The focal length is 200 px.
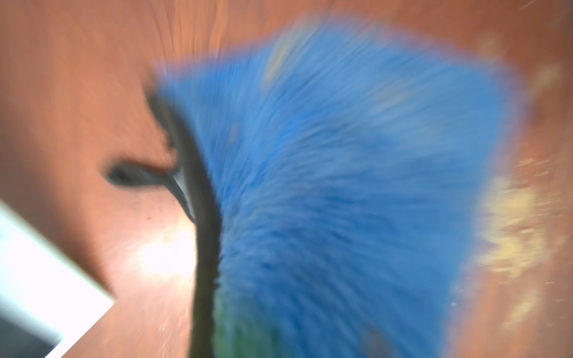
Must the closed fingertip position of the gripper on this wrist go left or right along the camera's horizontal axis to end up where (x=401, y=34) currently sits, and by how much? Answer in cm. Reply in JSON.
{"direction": "right", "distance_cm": 9.6}

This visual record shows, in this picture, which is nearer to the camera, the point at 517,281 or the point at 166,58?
the point at 166,58

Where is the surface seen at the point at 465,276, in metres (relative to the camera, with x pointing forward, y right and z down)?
(0.200, 0.186, 0.093)

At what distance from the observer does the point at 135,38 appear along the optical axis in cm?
13.3

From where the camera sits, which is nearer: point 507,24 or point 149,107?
point 149,107

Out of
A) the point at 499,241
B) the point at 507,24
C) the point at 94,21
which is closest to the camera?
the point at 94,21

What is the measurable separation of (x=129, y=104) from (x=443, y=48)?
0.246 m

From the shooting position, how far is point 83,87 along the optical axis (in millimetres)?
132

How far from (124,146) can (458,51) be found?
271 mm

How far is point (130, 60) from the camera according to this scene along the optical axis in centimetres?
13.4

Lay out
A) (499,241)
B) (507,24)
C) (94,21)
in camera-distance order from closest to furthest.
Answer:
(94,21)
(507,24)
(499,241)

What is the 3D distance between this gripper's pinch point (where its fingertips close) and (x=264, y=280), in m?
0.041

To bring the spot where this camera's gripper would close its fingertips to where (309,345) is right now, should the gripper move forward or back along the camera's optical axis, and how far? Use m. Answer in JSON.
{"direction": "back", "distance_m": 0.037}

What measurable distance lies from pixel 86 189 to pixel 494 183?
34.4 centimetres

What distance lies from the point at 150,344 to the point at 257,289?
0.113 metres

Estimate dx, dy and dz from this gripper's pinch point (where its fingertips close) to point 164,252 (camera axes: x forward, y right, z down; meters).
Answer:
(0.058, -0.088, 0.003)

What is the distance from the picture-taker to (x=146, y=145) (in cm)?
14.2

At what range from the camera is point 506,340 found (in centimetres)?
22.5

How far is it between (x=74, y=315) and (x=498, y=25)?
1.315 feet

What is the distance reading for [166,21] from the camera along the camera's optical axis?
0.134 meters

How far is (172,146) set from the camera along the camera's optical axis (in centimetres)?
14.3

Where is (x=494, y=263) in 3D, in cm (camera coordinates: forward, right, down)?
(20.6, 22.1, 8.3)

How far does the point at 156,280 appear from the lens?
15.5cm

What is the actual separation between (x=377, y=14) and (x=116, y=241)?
252 millimetres

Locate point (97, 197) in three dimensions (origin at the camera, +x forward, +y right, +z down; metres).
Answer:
(0.141, -0.128, 0.013)

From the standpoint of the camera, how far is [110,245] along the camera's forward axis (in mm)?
147

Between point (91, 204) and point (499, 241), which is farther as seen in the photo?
point (499, 241)
